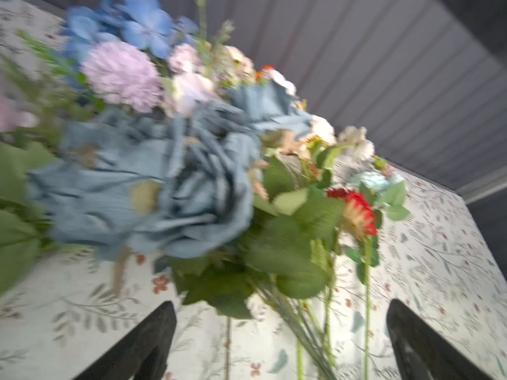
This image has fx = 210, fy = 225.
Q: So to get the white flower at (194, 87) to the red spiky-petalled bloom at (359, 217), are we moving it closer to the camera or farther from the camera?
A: Farther.
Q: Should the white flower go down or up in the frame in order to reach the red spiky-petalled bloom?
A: Down.
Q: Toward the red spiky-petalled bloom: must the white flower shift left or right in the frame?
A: Right.
